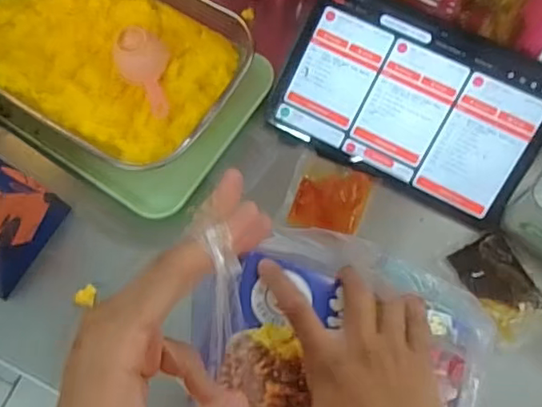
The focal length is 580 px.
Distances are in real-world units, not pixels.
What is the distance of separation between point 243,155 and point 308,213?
91 mm

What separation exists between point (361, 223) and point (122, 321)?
0.382 metres

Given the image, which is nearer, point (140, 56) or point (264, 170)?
point (140, 56)

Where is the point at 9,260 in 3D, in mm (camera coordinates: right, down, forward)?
(-251, 55, 539)

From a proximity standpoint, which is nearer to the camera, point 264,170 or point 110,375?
point 110,375

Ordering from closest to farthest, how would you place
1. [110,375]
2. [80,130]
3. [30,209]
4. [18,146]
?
[110,375]
[30,209]
[80,130]
[18,146]

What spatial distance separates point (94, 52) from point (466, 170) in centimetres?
39.5

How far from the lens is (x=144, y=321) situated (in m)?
0.246

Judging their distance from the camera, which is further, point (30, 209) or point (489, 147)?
point (489, 147)

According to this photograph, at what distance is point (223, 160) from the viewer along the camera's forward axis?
23.43 inches

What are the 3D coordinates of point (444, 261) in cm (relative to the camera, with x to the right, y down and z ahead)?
(16.7, 5.4, 58.4)

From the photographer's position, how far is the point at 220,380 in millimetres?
391

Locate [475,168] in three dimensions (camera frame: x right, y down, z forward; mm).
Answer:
(199, -36, 584)

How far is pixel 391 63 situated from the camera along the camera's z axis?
575mm

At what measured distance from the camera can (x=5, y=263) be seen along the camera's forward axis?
53.5 cm

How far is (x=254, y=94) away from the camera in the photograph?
1.993 ft

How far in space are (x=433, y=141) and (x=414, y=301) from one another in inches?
8.57

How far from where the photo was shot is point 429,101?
57.6 cm

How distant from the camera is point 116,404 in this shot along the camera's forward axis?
237 millimetres

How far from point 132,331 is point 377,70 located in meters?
0.418

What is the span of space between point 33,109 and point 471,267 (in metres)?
0.458

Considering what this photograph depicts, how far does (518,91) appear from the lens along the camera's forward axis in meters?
0.557

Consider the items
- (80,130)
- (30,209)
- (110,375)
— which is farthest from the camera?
(80,130)
